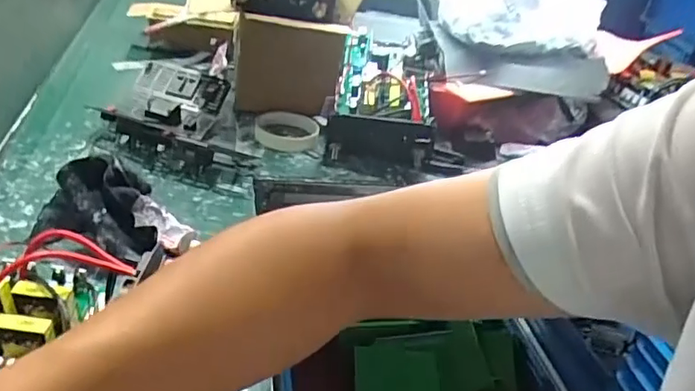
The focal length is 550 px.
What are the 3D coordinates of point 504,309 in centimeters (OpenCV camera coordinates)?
(8.2, 6.0, 30.3)

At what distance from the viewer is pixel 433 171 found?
726 millimetres

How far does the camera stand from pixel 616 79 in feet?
2.970

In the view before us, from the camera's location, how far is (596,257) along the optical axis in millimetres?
254

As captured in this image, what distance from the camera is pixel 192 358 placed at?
10.01 inches

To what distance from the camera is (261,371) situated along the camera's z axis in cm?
29.1

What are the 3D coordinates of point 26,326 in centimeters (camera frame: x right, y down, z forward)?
(-21.3, 8.7, 34.6)

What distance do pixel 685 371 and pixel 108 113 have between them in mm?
605

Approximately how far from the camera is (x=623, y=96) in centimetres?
89.5

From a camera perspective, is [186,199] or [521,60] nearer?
[186,199]

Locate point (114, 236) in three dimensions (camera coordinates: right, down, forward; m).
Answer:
(-0.201, 0.036, 0.458)

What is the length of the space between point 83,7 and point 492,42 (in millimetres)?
875

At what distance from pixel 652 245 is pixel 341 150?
19.36 inches

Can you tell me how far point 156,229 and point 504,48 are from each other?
23.28 inches

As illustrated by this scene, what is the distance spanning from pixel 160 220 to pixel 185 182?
11.2cm

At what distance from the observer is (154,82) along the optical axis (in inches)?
30.65

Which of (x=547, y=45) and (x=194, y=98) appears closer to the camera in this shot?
(x=194, y=98)

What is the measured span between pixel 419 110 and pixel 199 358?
1.782 feet

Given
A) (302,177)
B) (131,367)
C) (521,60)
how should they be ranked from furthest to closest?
(521,60) → (302,177) → (131,367)

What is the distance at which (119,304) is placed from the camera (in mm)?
245

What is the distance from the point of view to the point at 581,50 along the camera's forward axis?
879 millimetres

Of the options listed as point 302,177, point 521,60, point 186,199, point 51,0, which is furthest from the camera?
point 51,0

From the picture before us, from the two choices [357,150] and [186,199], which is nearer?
[186,199]
